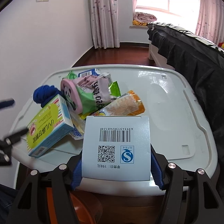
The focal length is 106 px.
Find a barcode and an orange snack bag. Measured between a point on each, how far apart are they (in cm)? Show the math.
Barcode: at (115, 135), depth ≈ 9.6 cm
Orange snack bag: at (125, 105), depth ≈ 20.2 cm
Offset across the image ≈ 4.5 cm
Depth offset = 20.2 - 9.6 = 10.6 cm
Distance = √(offset across the image² + depth offset²) = √(4.5² + 10.6²) = 11.5 cm
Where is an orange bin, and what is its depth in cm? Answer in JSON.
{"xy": [82, 207], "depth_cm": 19.4}
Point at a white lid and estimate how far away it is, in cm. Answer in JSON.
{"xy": [168, 103], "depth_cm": 27.9}
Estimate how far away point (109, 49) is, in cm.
160.8
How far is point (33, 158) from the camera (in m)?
0.185
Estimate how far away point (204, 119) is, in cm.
22.9
